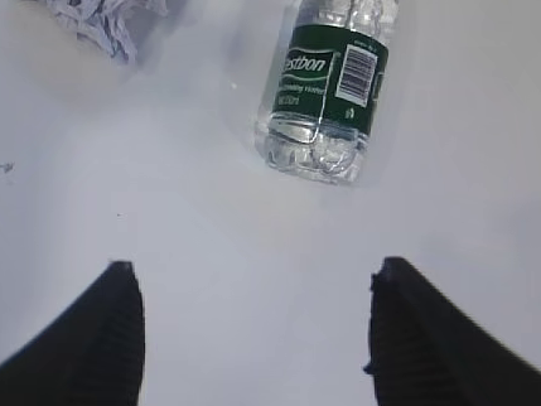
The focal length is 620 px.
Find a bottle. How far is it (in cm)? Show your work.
Pixel: (313, 139)
Edges: (295, 24), (387, 47)
Size in the image = sqrt((387 - 295)**2 + (47 - 24)**2) = 95 px
True size ~ 5.5 cm
Distance = focal length * true size / size in the image = 620 * 5.5 / 95 = 35.9 cm
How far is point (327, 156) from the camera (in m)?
0.348
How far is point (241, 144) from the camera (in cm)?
38.6
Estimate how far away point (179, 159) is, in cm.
37.3
